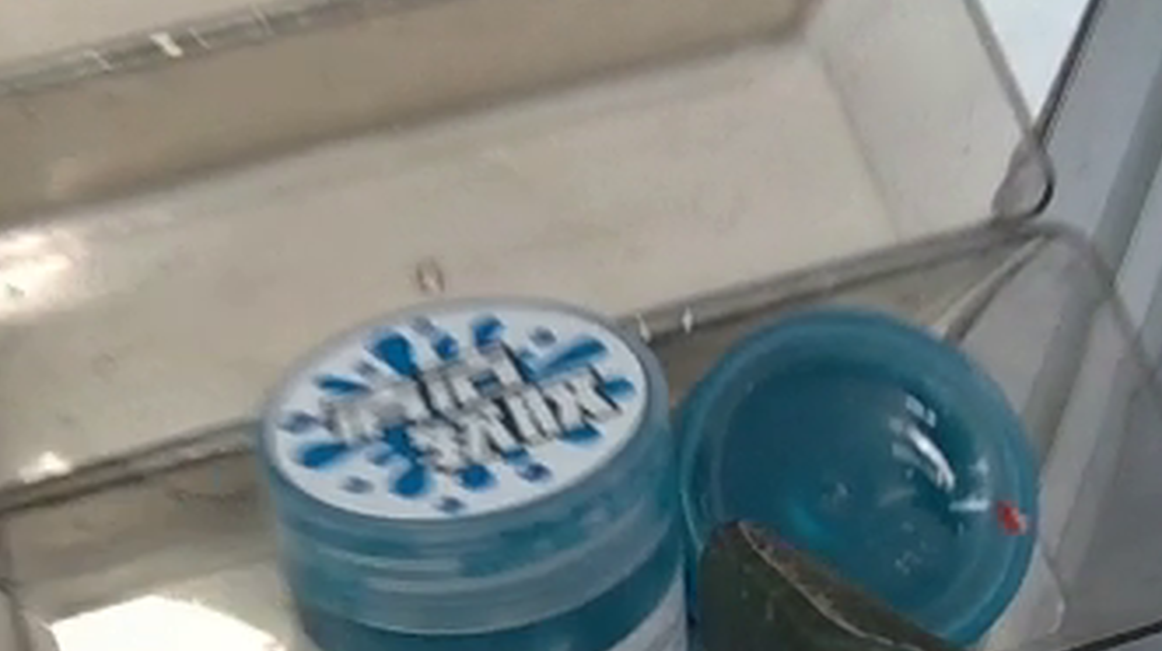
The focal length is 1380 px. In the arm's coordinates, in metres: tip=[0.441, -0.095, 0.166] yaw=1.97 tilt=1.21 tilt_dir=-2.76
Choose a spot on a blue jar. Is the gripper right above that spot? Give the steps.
Blue jar: at (470, 453)
Spot straight below the gripper: (322, 636)
Gap right in the image ≈ 0.021 m
Gap up in the image ≈ 0.025 m
Image right, in the arm's axes = (cos(yaw), sin(yaw)) = (cos(1.97), sin(1.97)) = (-0.389, 0.921)
Image up, in the arm's axes = (-sin(yaw), cos(yaw)) = (-0.921, -0.389)
Move = gap right × image right + gap up × image up = 0.021 × (-0.389, 0.921) + 0.025 × (-0.921, -0.389) = (-0.031, 0.010) m
Target = tip + move = (0.441, -0.095) + (-0.031, 0.010) = (0.410, -0.085) m
Distance to move = √((-0.031)² + 0.010²) = 0.033 m
Lined up (within 0.02 m)? 0.033 ≥ 0.02, so no
